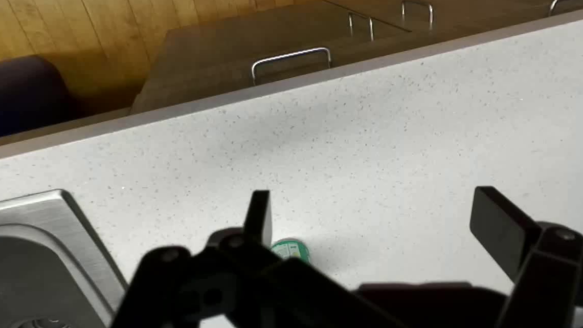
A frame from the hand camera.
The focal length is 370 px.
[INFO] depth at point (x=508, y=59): 40.6 centimetres
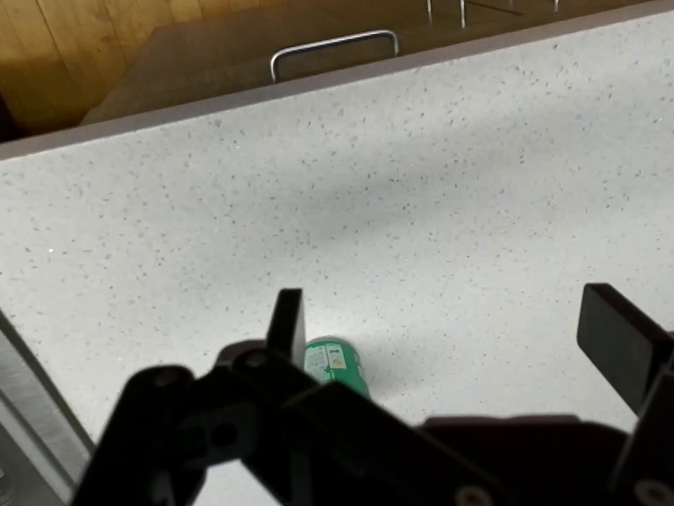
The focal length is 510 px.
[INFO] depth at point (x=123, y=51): 104.8 centimetres
